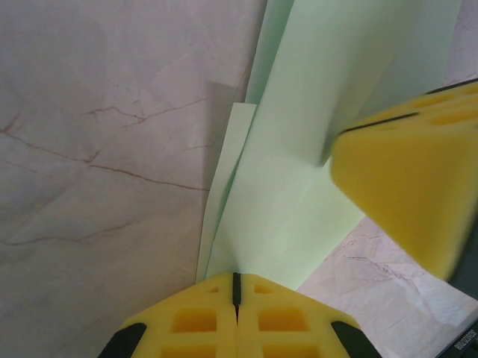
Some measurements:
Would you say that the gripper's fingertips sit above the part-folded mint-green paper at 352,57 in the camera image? no
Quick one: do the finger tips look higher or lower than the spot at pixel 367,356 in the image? higher
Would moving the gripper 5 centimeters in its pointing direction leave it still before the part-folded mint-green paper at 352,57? no
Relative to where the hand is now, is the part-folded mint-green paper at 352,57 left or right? right
